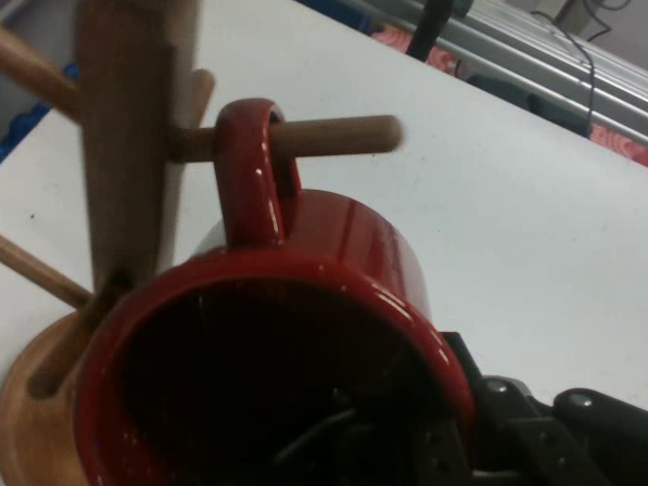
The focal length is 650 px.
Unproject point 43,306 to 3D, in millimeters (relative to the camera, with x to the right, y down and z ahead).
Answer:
(-181, 41, 428)

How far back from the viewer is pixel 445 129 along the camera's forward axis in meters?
0.605

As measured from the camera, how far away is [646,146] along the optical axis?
82.4 centimetres

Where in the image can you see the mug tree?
(123,153)

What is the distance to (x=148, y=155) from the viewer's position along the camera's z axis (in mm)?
163

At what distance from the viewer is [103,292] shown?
0.207 m

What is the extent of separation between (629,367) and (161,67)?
47.9 cm

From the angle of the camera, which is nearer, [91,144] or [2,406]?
[91,144]

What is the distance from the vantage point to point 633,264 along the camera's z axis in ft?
1.873

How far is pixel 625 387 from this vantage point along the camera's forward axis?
1.642 ft

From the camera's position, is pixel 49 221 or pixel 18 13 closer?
pixel 49 221

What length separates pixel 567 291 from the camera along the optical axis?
53.7 cm

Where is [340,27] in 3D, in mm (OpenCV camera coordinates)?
(16, -209, 641)

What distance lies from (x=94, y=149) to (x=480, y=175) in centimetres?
46.4

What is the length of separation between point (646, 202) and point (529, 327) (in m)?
0.205

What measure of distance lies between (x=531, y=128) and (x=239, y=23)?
293mm

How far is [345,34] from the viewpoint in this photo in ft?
2.097

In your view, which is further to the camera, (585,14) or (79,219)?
(585,14)

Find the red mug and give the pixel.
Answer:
(290,347)
